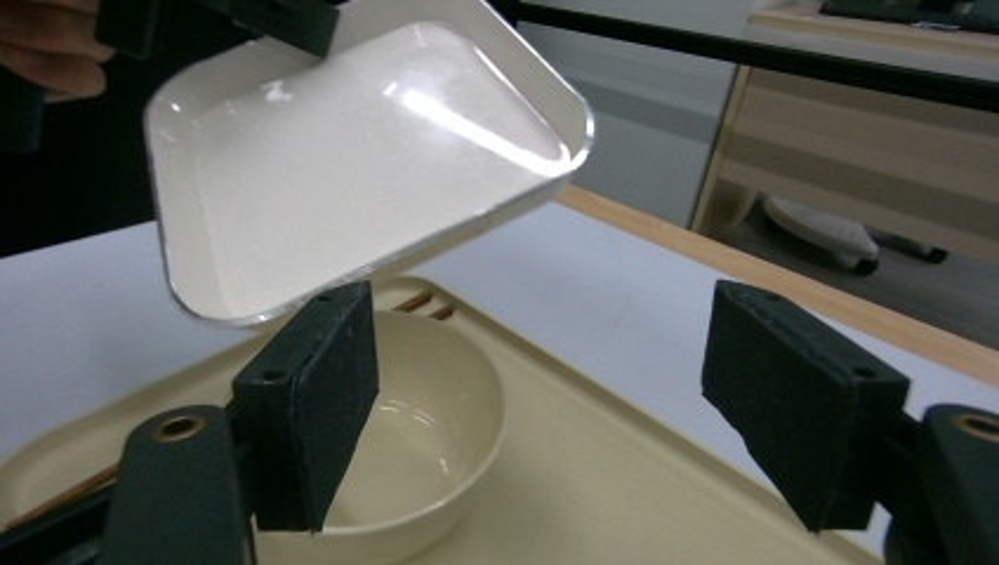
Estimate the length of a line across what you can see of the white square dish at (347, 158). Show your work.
Actual size ≈ 15.3 cm
Opposite edges: (160, 222), (547, 67)
Size in the image = √((547 − 160)² + (222 − 67)²) = 417 px
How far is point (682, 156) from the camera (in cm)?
144.3
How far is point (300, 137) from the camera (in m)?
0.22
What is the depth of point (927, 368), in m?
0.36
